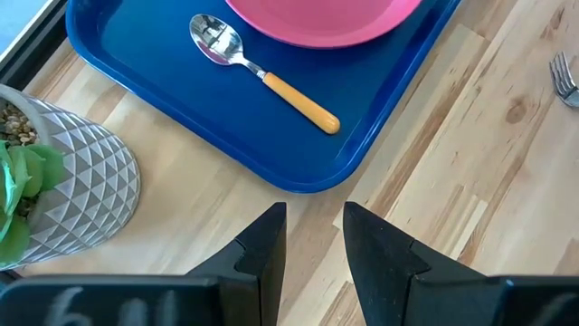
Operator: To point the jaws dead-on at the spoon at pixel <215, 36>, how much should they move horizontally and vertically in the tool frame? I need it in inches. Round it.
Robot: Left by 4 inches; up by 3 inches
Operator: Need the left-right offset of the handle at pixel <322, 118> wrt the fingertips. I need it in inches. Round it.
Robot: Right by 1 inch
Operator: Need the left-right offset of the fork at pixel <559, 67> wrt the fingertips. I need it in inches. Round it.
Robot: Right by 12 inches
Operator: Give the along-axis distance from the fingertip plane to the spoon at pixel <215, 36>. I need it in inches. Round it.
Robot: Roughly 10 inches
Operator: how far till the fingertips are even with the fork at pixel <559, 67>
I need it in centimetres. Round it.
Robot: Roughly 26 centimetres
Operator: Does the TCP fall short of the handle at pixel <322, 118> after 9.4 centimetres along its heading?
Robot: Yes
